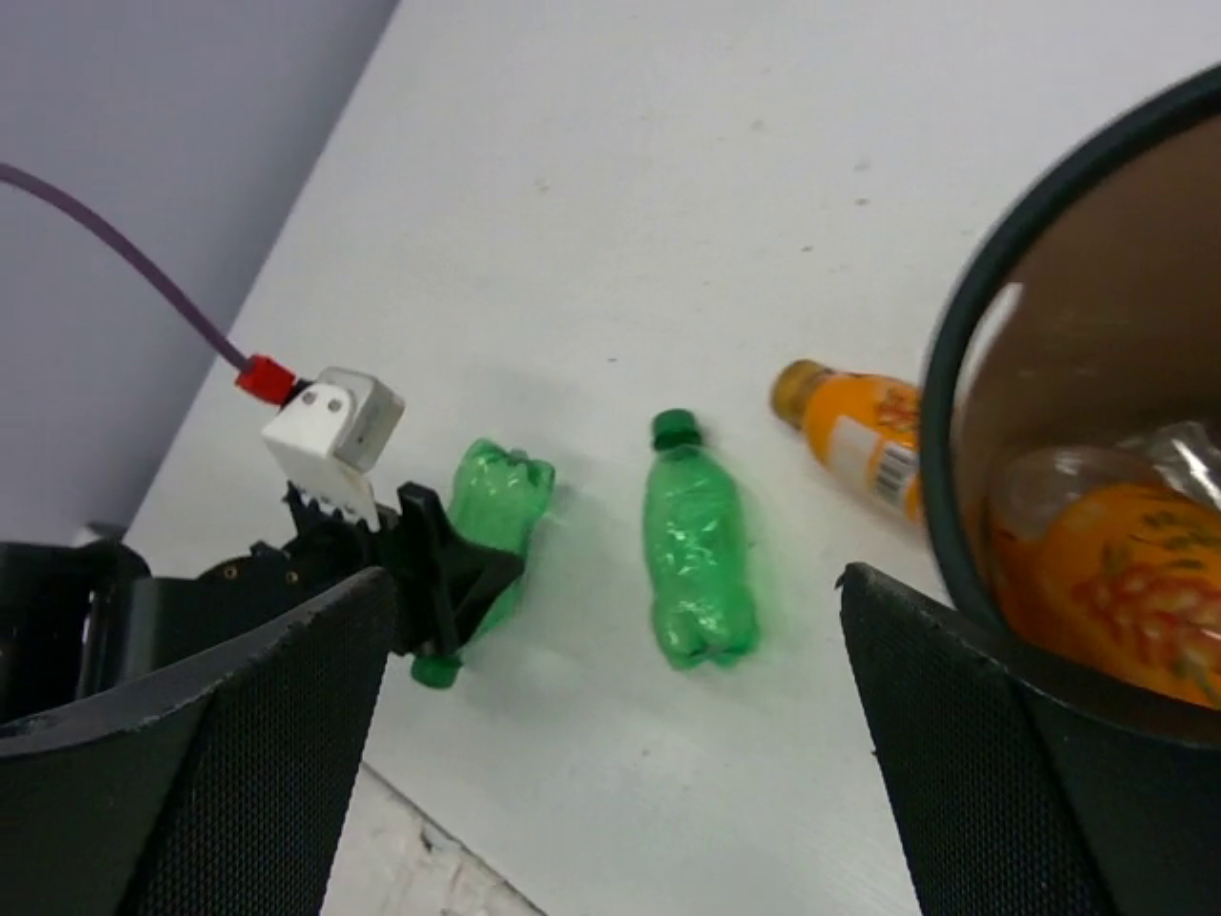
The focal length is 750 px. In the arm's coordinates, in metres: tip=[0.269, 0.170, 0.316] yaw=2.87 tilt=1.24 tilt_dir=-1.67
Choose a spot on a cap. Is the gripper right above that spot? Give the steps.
Cap: pixel (804, 376)
Spot straight below the gripper: (868, 660)
Gap right in the picture ~ -0.014 m
Gap up in the picture ~ 0.156 m
Picture right, in the arm's axes = (cos(yaw), sin(yaw)) = (cos(2.87), sin(2.87)) = (-0.963, 0.268)
Picture up, in the arm's axes = (-sin(yaw), cos(yaw)) = (-0.268, -0.963)
Move = gap right * picture right + gap up * picture up = -0.014 * (-0.963, 0.268) + 0.156 * (-0.268, -0.963) = (-0.028, -0.154) m
New position = tip + move = (0.269, 0.170) + (-0.028, -0.154) = (0.241, 0.016) m
Distance to move = sqrt((-0.028)**2 + (-0.154)**2) = 0.157 m
Lined up (within 0.02 m)? 0.157 >= 0.02, so no
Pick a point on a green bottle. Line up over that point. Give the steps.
Green bottle: pixel (502, 487)
Spot straight below the gripper: (868, 660)
Gap right in the picture ~ -0.192 m
Gap up in the picture ~ 0.103 m
Picture right, in the arm's axes = (cos(yaw), sin(yaw)) = (cos(2.87), sin(2.87)) = (-0.963, 0.268)
Picture up, in the arm's axes = (-sin(yaw), cos(yaw)) = (-0.268, -0.963)
Move = gap right * picture right + gap up * picture up = -0.192 * (-0.963, 0.268) + 0.103 * (-0.268, -0.963) = (0.157, -0.151) m
New position = tip + move = (0.269, 0.170) + (0.157, -0.151) = (0.426, 0.019) m
Distance to move = sqrt(0.157**2 + (-0.151)**2) = 0.218 m
Lined up before moving (within 0.02 m)? 0.218 >= 0.02, so no
